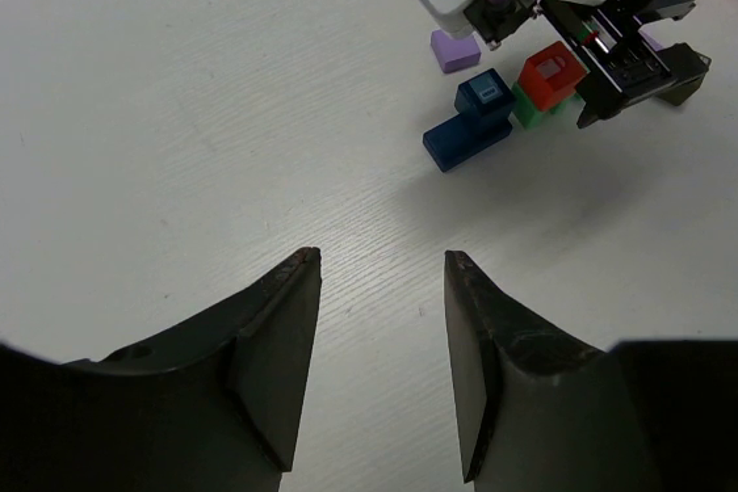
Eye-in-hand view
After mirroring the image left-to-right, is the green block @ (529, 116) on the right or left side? Left
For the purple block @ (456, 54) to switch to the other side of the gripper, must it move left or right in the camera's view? Left
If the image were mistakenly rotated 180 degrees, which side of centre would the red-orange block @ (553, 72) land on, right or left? Left
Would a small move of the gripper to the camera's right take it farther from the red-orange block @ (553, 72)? No
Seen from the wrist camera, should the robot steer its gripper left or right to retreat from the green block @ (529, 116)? Left
